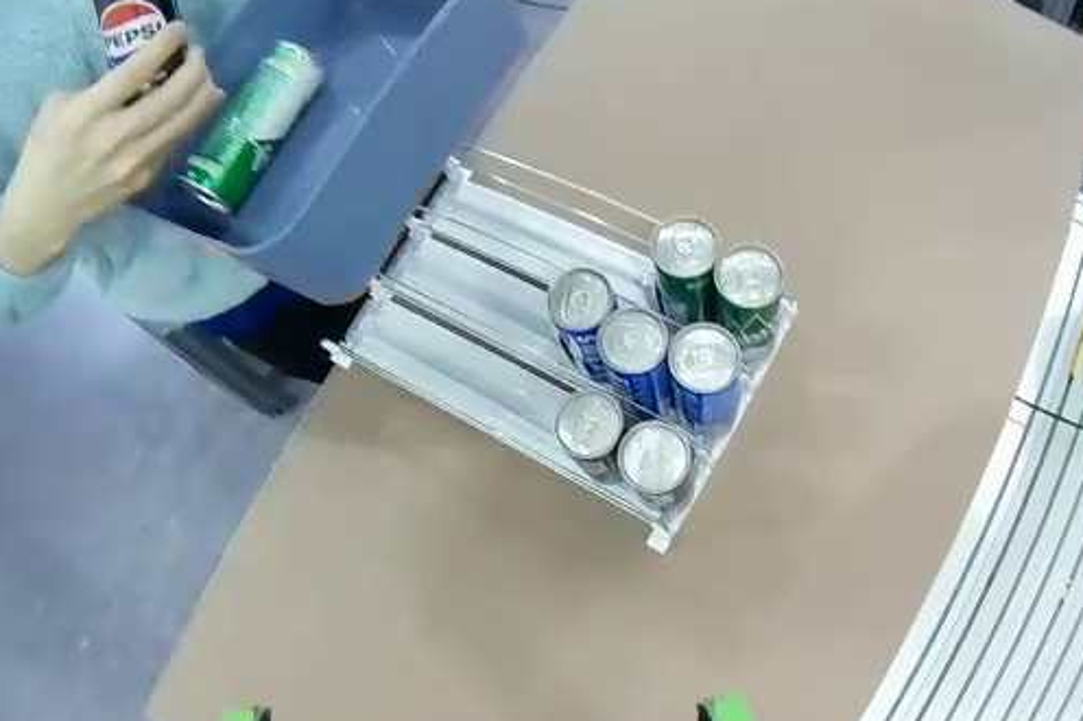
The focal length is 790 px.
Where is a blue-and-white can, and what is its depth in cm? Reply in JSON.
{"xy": [706, 357], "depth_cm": 53.7}
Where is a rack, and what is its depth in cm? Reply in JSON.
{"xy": [453, 326], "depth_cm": 75.2}
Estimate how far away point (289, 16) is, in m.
0.54
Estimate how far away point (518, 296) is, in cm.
73.7
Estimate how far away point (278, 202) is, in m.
0.55
